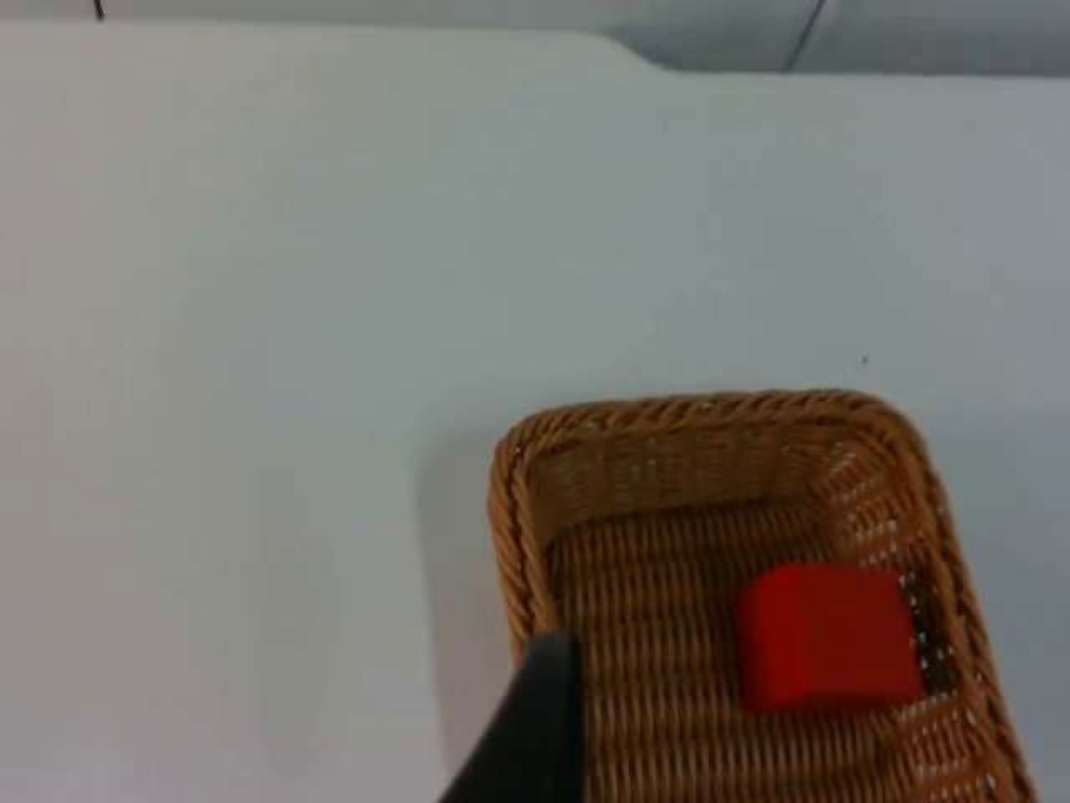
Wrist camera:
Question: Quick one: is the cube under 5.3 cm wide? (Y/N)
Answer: N

